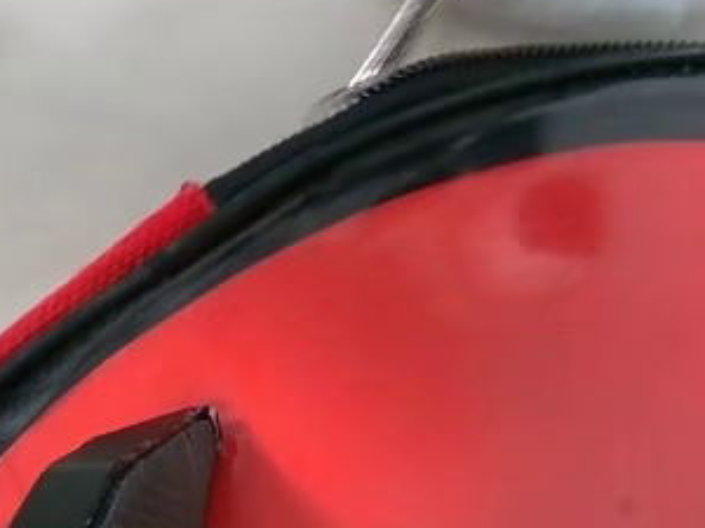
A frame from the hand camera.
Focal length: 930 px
Distance, the point at column 692, row 181 to the point at column 224, row 10 (millimeters)? Answer in JSON.
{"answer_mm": 86}
depth of the point at column 224, row 10
Use millimeters. Answer in JSON.
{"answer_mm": 164}
depth of the point at column 654, row 226
Use millimeters. Answer in JSON.
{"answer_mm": 115}
Let me know the depth of the point at column 464, row 383. Use millimeters. Answer in JSON.
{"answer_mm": 104}
